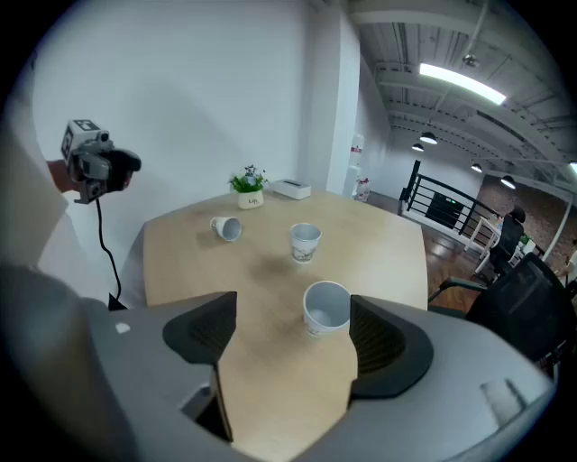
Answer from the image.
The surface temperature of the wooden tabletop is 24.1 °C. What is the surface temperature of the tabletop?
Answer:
24.1 °C
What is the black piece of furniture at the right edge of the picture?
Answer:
An office chair
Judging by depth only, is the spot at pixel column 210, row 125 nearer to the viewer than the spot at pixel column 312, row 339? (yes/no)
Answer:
No
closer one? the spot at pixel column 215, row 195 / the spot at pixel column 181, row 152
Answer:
The spot at pixel column 181, row 152
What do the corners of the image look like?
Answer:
Dark, with black vignetting
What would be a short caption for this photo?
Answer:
Gripper above a table in an office
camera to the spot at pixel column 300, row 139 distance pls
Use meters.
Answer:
1.052 metres
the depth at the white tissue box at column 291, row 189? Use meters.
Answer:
0.726 metres
